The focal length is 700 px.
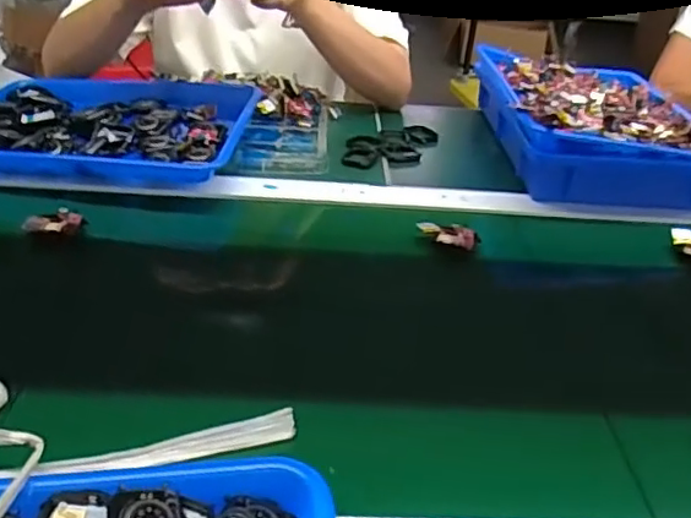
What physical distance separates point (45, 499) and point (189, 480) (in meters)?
0.07

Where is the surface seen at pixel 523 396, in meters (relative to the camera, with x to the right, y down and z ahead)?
(0.346, 0.267, 1.347)

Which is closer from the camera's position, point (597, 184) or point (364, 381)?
point (597, 184)

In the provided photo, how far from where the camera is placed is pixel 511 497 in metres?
0.68

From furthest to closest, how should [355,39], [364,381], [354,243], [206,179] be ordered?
[364,381] → [354,243] → [355,39] → [206,179]

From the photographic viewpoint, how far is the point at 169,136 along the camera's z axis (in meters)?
0.77

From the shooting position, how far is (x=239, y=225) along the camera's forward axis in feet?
3.15

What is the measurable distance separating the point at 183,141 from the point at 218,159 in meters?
0.07

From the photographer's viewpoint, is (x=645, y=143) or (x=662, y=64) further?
(x=662, y=64)

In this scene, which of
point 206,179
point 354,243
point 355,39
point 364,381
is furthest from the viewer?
point 364,381

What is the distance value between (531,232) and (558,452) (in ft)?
0.79

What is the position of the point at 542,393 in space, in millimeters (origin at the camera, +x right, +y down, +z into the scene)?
(384, 263, 1353)

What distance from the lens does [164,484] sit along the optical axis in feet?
1.23

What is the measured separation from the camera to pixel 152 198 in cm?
73.6

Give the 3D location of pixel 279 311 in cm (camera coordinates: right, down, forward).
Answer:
(-11.6, 9.3, 123.1)

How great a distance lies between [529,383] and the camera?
134.4 centimetres

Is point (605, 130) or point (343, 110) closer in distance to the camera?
point (605, 130)

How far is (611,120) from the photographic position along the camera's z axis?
0.73 metres

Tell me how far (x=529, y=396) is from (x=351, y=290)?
439mm

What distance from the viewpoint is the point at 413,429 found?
73.2cm

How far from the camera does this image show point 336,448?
731 mm

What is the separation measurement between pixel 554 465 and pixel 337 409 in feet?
0.74

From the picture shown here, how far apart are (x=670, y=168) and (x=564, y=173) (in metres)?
0.11
